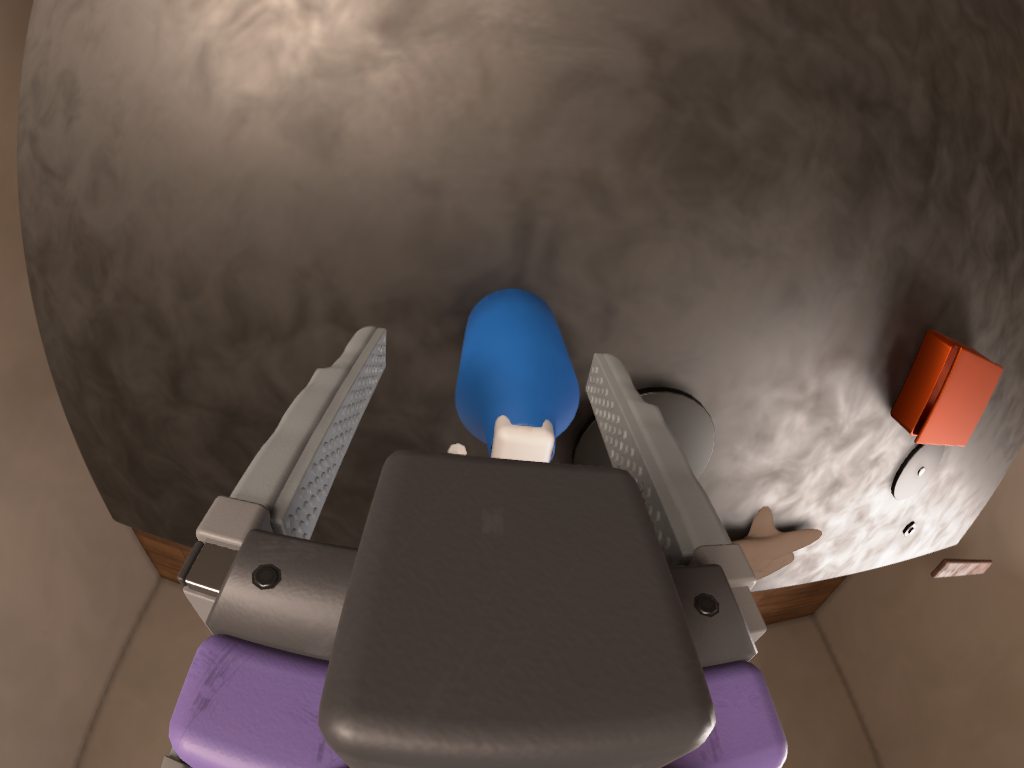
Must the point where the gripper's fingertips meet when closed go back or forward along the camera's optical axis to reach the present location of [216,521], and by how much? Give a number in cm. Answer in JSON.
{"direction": "back", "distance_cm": 10.3}

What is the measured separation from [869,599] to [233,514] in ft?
9.64

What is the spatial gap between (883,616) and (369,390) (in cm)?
286.2

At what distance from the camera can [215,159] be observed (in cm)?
24.6

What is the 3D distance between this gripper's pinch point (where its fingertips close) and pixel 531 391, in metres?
0.05

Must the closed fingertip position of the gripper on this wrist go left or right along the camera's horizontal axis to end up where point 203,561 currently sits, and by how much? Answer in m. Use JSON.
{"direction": "left", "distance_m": 0.045}

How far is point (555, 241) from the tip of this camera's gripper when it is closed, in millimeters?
162

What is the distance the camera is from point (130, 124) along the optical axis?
0.22 m

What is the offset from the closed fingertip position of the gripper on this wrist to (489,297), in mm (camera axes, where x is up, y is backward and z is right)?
(52, -138, -7)

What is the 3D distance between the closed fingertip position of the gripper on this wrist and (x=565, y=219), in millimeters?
166

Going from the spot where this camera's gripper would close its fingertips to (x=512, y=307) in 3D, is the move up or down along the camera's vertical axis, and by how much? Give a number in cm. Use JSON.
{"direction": "up", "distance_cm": 3.9}

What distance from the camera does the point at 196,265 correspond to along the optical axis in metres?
0.28

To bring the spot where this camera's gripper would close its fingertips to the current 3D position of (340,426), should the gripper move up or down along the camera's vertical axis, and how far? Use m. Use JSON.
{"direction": "down", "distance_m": 0.021}

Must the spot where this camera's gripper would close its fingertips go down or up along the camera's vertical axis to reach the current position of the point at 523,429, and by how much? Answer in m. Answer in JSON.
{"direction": "down", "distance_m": 0.030}

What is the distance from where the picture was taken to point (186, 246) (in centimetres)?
27.6

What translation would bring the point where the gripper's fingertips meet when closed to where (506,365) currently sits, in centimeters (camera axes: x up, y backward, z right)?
(0.0, -5.1, 0.6)

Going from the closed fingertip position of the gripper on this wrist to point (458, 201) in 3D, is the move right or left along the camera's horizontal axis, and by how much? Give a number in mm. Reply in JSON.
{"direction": "left", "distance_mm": 28}

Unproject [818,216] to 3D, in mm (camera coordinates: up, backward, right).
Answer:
(141, -282, 259)

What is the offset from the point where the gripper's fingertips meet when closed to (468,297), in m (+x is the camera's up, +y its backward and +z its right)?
(0.054, -0.145, -0.023)

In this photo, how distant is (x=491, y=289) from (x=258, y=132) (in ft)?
0.71
